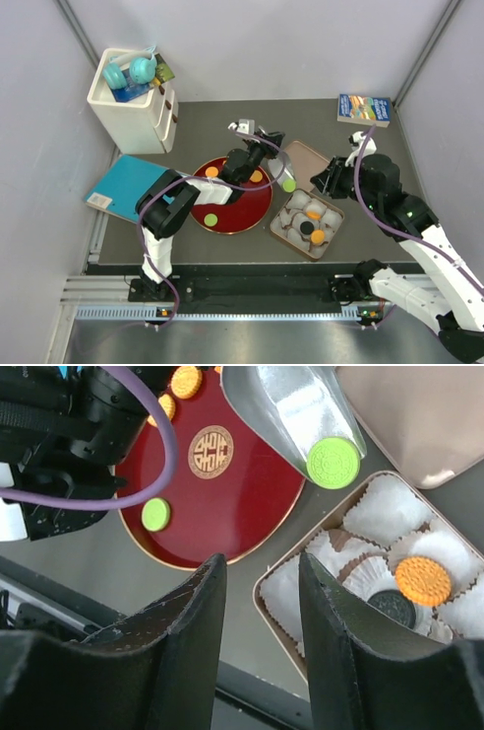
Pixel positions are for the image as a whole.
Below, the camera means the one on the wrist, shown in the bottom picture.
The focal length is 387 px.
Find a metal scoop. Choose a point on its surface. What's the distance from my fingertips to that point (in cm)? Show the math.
Where the fingertips would meet: pixel (262, 560), depth ≈ 14.9 cm
Metal scoop: pixel (286, 391), depth ≈ 30.5 cm
Forward = object depth − fingertip depth = 30.5 − 14.9 = 15.6 cm
Right of the fingertips ≈ 1.6 cm
Down from the fingertips ≈ -11.2 cm
Total distance = √(forward² + right² + down²) = √(15.6² + 1.6² + (-11.2)²) = 19.3 cm
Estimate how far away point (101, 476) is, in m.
0.304
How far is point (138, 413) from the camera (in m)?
0.276
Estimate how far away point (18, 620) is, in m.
0.606
